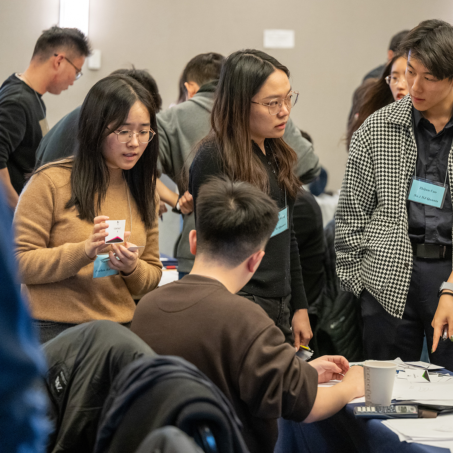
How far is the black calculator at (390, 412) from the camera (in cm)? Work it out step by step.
Endpoints: (353, 412), (418, 411)
Actual size ~ 14.0 cm
Size in pixels = sqrt((418 - 353)**2 + (412 - 411)**2) = 65 px
Focal length ~ 2200 px
Depth = focal length * actual size / size in pixels = 2200 * 14.0 / 65 = 473.8 cm
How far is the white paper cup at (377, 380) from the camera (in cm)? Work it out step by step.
Endpoints: (379, 360), (379, 406)
Actual size ~ 9.9 cm
Size in pixels = 406 - 360 = 46 px
Depth = focal length * actual size / size in pixels = 2200 * 9.9 / 46 = 473.5 cm
